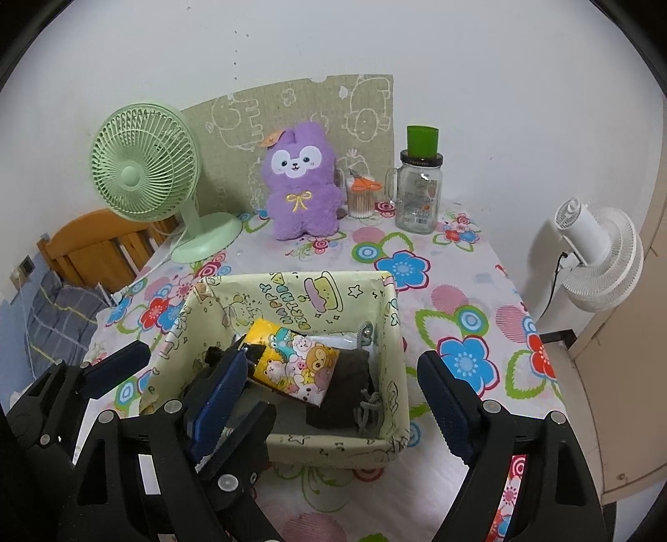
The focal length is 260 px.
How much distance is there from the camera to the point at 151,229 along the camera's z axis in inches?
21.88

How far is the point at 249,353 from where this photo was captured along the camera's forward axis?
0.185 metres

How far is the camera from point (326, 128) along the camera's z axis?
439 mm

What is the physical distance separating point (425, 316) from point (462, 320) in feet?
0.159

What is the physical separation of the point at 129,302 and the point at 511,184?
865 mm

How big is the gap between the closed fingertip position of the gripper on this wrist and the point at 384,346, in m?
0.072

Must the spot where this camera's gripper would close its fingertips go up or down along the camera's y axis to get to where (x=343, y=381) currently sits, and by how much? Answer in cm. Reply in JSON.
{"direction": "down", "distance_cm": 4.1}

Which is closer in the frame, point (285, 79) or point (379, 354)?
point (379, 354)

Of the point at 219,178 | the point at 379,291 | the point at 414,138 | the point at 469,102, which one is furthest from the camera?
the point at 219,178

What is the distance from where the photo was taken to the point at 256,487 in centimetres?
17.6

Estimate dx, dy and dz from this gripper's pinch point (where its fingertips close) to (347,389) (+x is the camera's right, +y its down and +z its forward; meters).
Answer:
(0.012, 0.046, 0.063)

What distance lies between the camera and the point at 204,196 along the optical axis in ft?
1.786

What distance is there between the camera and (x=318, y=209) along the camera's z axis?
0.423 m

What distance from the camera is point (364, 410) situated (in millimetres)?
175

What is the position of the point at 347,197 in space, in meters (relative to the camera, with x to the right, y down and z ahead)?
(0.031, -0.169, 0.471)

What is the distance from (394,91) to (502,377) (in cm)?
49.8

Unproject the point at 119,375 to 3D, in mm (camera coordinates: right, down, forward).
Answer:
(-127, 54, 108)

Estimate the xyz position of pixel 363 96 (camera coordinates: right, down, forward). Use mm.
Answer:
(60, -359, 388)

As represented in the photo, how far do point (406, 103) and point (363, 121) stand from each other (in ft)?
0.309

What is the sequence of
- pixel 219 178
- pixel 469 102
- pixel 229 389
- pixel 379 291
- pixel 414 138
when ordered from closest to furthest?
pixel 229 389, pixel 379 291, pixel 414 138, pixel 469 102, pixel 219 178

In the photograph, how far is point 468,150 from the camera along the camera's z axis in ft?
1.433

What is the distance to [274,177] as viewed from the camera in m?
0.420

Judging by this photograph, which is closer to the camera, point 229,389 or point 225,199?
point 229,389

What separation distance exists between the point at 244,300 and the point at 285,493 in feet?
0.643

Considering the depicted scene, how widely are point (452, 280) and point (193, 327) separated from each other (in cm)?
33.5

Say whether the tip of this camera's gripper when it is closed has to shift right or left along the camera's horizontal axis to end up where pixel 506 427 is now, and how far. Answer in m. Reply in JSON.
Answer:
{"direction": "right", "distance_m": 0.054}
